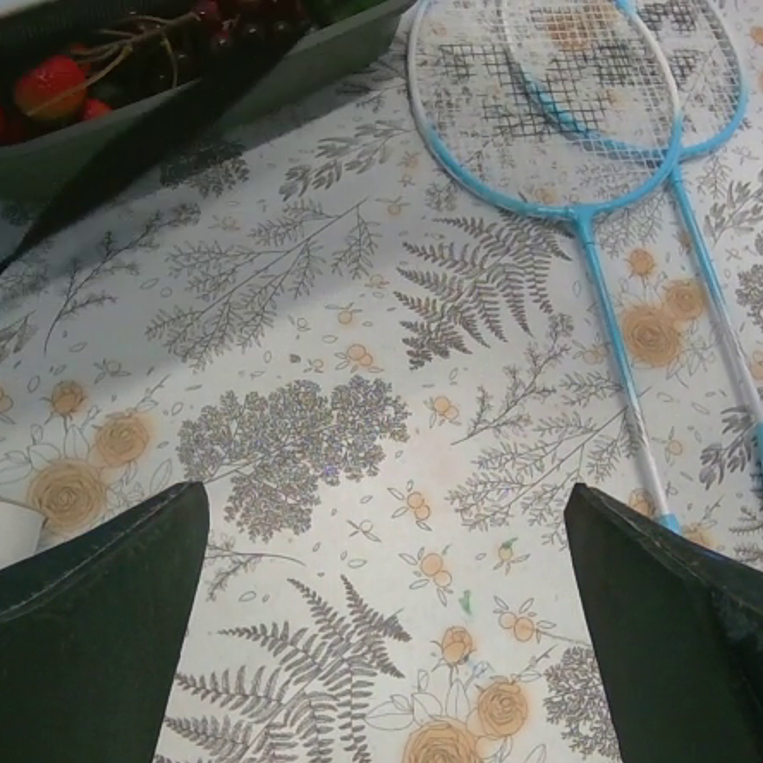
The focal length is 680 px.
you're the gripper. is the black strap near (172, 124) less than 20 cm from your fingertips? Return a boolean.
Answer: False
